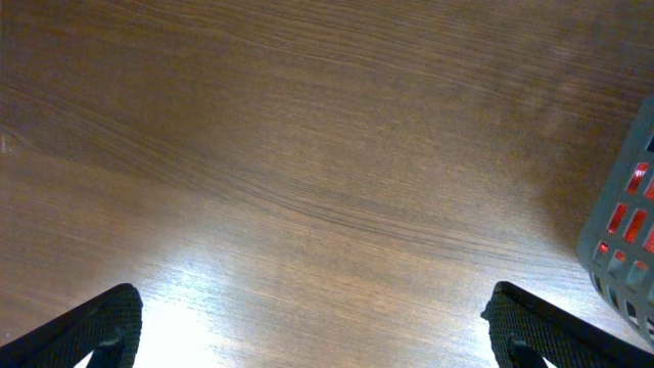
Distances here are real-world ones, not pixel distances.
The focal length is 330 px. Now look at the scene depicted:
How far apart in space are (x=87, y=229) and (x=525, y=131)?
1.686 ft

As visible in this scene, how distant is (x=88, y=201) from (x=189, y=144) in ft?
0.516

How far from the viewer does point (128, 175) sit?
1.281 feet

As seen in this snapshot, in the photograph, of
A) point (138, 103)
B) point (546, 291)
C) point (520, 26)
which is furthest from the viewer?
point (138, 103)

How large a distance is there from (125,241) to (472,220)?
0.407m

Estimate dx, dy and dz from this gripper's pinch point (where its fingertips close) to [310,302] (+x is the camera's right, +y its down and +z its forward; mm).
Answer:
(-20, 102, 289)

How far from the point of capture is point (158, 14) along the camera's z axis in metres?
0.353

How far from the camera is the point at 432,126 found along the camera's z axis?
332mm

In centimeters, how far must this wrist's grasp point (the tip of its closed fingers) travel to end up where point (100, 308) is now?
5.4

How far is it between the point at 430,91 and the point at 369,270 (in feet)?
0.654

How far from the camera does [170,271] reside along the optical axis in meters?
0.404

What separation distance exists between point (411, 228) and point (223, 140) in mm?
226

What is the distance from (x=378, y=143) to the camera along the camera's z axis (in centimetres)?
34.3

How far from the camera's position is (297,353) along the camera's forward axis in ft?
1.307

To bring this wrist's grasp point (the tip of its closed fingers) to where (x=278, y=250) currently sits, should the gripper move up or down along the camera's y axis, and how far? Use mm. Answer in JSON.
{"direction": "down", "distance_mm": 42}

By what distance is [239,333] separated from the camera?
1.330 feet

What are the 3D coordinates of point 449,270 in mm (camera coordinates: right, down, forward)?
(130, 92, 355)

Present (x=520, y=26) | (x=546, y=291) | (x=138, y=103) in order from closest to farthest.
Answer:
(x=520, y=26) → (x=546, y=291) → (x=138, y=103)

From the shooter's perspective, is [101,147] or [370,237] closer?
[370,237]

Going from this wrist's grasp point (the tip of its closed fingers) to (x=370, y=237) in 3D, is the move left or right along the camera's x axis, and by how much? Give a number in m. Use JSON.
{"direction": "right", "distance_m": 0.047}

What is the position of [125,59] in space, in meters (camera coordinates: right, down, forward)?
(-0.226, -0.139, 0.367)

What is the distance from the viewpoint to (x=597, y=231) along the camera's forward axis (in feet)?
0.993

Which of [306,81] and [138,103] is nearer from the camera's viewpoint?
[306,81]

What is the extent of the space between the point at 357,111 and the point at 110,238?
338 millimetres

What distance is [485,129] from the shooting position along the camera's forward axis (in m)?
0.326

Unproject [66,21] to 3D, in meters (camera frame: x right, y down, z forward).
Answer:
(-0.294, -0.183, 0.369)

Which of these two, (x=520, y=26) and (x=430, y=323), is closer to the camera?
(x=520, y=26)
